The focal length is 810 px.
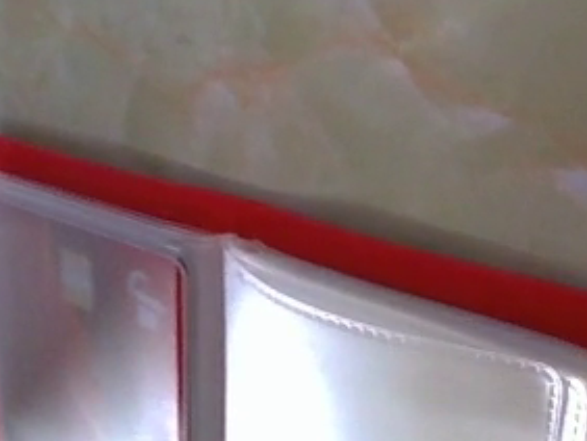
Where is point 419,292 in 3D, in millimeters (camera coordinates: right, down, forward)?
(19, 10, 118)

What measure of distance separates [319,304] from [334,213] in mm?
15

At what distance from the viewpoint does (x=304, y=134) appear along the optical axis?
0.421 feet

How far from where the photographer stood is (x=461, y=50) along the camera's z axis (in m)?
0.108

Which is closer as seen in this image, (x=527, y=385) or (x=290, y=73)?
(x=527, y=385)

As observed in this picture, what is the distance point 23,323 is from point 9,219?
2.2 cm

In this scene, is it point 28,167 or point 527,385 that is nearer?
point 527,385

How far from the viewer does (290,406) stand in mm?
132

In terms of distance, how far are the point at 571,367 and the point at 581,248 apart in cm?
1.6

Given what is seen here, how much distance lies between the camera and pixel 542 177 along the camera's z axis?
0.105 metres

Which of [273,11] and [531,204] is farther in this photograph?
[273,11]

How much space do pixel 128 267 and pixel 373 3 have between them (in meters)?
0.066

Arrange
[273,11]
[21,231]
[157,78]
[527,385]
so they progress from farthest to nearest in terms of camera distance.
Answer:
1. [21,231]
2. [157,78]
3. [273,11]
4. [527,385]

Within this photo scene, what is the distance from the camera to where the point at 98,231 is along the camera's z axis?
153mm

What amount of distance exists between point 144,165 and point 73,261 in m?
0.023

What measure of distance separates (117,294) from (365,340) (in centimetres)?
5.4

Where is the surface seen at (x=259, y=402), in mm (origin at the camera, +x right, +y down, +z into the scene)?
(-5, 30, 137)

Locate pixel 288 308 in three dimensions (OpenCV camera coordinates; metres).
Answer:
(0.000, 0.013, 0.127)

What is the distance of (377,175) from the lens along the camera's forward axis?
121mm

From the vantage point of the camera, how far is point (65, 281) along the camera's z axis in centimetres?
16.3

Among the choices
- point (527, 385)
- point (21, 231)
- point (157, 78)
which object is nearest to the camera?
point (527, 385)

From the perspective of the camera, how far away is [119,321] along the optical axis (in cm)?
15.4

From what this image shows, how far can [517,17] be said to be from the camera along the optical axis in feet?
0.333
